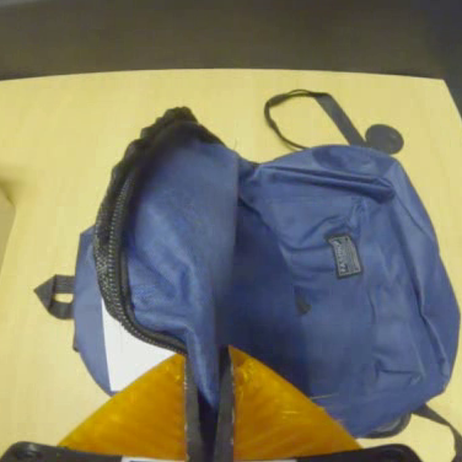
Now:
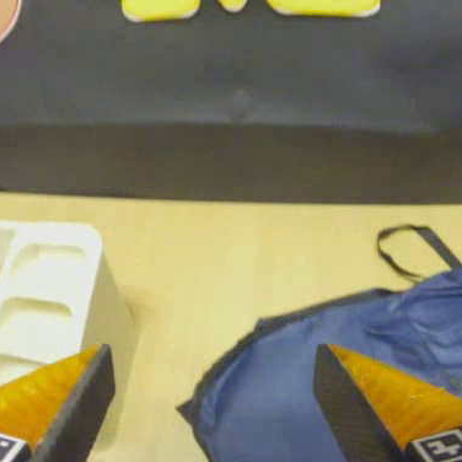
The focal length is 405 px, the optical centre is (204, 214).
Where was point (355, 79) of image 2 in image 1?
out of view
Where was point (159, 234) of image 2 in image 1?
[47, 110]
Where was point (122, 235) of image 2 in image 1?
[12, 114]
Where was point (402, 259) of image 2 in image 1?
[289, 129]
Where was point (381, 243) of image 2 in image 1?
[270, 110]
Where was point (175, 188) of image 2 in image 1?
[64, 64]
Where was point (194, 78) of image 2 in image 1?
out of view
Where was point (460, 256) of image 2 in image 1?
[362, 129]
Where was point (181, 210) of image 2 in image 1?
[71, 85]
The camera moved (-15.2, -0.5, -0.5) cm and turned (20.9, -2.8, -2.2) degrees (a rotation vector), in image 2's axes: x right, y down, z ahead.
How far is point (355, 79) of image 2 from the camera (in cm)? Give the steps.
Same point in image 1: out of view, so can't triangulate
Depth by eye ≈ 49.1 cm
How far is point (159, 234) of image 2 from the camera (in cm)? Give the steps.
Same point in image 1: (47, 110)
Lens distortion: too large to triangulate
Depth by eye ≈ 66.7 cm
